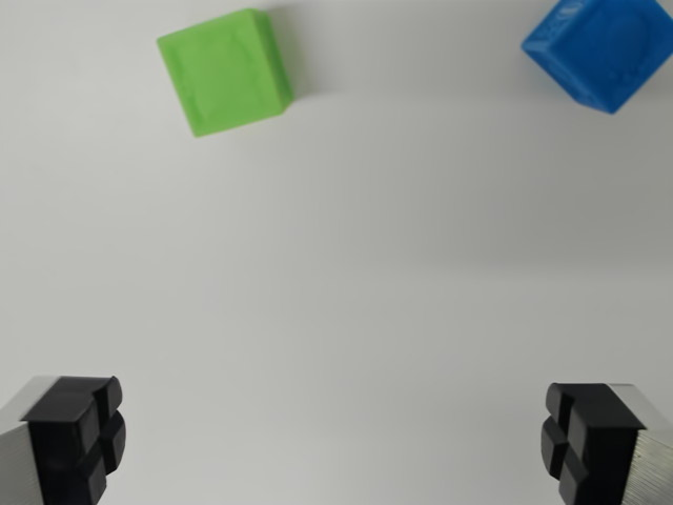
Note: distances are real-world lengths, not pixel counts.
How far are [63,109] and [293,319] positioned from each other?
8.25 inches

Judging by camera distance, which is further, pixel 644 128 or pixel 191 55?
pixel 644 128

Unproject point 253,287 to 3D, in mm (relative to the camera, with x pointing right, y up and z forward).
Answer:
(-67, -25, 392)

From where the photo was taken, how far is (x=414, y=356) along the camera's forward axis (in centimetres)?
41.0

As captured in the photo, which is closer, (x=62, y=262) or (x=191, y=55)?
(x=191, y=55)

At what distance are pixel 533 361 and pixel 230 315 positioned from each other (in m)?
0.233

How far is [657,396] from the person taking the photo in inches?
16.48

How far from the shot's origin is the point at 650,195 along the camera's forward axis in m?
0.360

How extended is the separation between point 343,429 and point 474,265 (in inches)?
6.88

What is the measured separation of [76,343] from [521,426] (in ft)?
1.169

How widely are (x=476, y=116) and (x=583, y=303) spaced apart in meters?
0.160

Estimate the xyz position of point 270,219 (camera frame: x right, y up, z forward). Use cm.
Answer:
(-5.2, 2.4, 37.2)

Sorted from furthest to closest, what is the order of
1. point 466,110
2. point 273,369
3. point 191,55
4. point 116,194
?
point 273,369 > point 116,194 > point 466,110 > point 191,55

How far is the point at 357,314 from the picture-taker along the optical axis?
15.68 inches

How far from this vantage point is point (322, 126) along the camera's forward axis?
1.143 ft

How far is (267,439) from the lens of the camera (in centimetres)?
44.4

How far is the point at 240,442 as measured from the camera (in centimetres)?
44.5

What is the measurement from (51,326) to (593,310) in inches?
16.00

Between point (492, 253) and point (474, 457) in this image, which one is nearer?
point (492, 253)

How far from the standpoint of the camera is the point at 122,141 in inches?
13.99

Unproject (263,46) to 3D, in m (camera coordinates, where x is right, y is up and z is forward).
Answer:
(-0.043, 0.110, 0.283)

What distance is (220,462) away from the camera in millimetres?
454

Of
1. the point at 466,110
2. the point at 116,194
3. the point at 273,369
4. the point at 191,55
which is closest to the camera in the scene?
the point at 191,55
